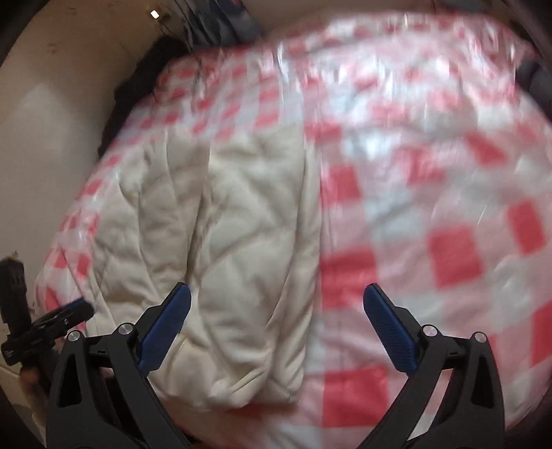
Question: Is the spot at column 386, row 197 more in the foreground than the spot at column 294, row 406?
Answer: Nope.

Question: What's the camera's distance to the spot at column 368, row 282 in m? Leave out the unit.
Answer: 0.182

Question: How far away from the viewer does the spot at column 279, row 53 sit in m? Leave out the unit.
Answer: 0.516

